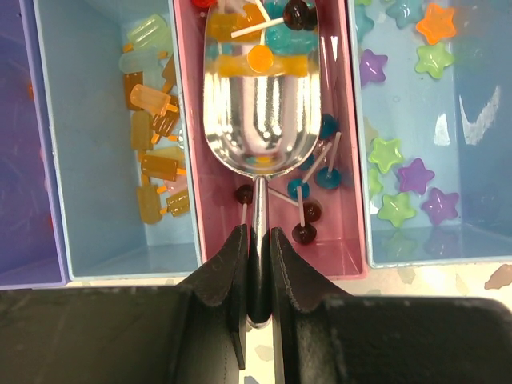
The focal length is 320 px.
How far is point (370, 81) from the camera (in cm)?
19.2
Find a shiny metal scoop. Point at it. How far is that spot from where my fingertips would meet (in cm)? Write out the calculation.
Where the fingertips would meet: pixel (259, 234), depth ≈ 14.9 cm
Shiny metal scoop: pixel (262, 120), depth ≈ 14.3 cm
Forward = object depth - fingertip depth = 14.3 - 14.9 = -0.6 cm
Right of the fingertips ≈ 0.1 cm
Down from the fingertips ≈ -5.2 cm
Distance = √(forward² + right² + down²) = √((-0.6)² + 0.1² + (-5.2)²) = 5.2 cm
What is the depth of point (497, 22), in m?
0.148
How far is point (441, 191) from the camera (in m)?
0.188
